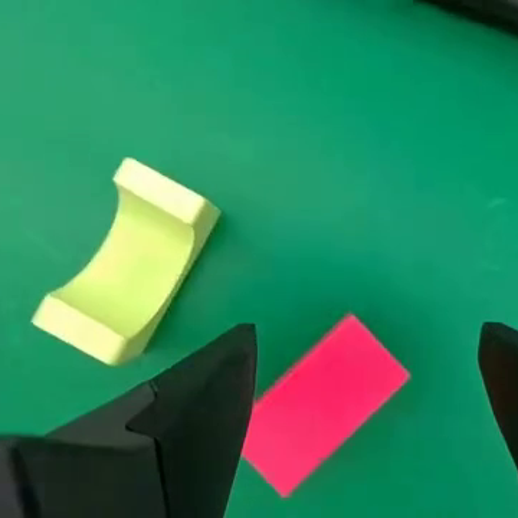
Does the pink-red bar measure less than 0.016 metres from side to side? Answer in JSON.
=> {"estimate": false}
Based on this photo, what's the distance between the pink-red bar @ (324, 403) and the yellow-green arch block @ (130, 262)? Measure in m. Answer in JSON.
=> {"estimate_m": 0.080}
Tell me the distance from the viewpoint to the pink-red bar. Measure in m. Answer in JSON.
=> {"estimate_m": 0.153}
